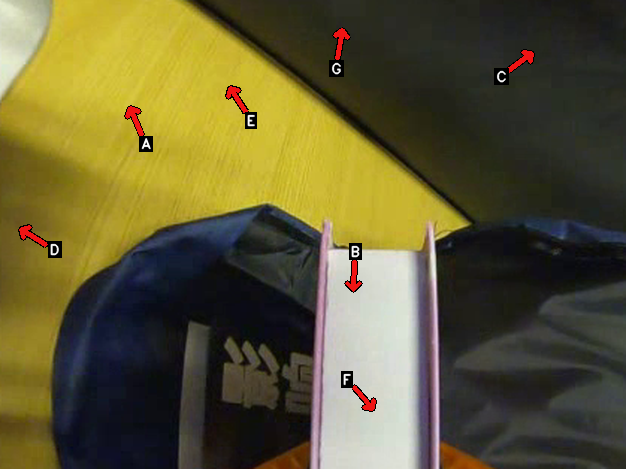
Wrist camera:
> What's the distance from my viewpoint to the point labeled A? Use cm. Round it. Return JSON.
{"result_cm": 34}
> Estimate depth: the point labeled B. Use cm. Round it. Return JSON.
{"result_cm": 14}
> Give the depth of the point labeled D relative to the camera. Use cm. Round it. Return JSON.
{"result_cm": 26}
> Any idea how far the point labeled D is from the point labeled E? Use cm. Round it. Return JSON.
{"result_cm": 23}
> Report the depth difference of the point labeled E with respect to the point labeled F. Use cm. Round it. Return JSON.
{"result_cm": 29}
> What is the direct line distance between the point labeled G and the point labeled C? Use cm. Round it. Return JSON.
{"result_cm": 16}
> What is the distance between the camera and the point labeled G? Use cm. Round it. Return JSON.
{"result_cm": 37}
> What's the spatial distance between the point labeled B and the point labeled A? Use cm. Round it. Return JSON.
{"result_cm": 28}
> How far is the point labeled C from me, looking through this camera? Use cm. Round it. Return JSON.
{"result_cm": 33}
